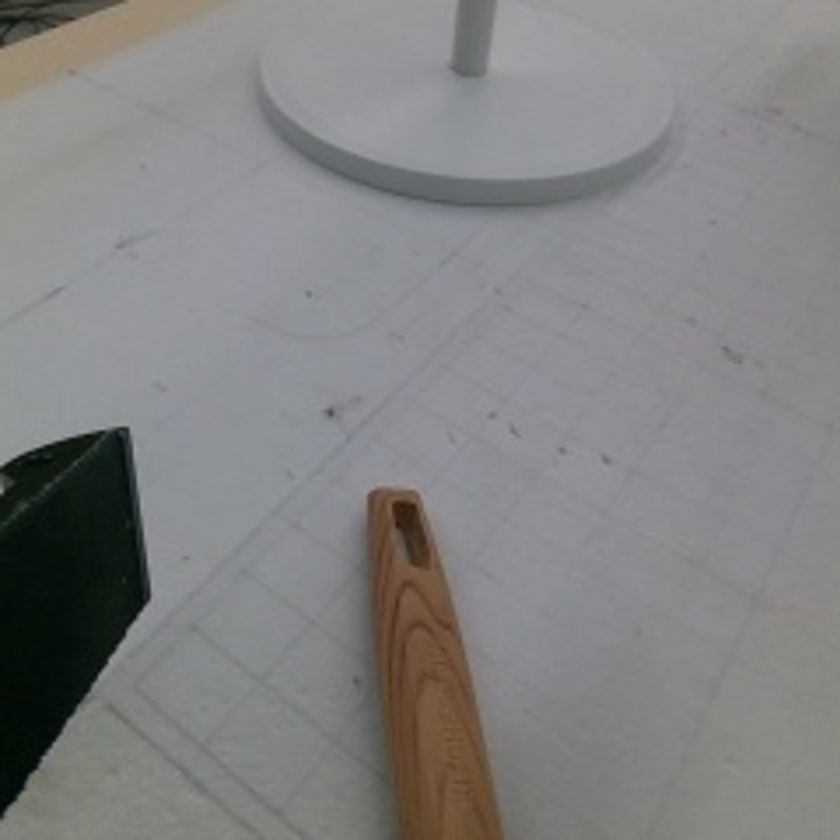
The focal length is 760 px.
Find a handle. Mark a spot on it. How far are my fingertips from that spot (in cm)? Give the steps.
Where the fingertips would meet: at (492, 470), depth ≈ 11.4 cm
Handle: at (428, 673), depth ≈ 17.3 cm
Forward = object depth - fingertip depth = 17.3 - 11.4 = 5.9 cm
Right of the fingertips ≈ -0.9 cm
Down from the fingertips ≈ 5.0 cm
Straight-line distance = √(forward² + right² + down²) = √(5.9² + (-0.9)² + 5.0²) = 7.8 cm
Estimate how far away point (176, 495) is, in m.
0.219
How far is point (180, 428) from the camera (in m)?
0.235
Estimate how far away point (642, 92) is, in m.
0.381
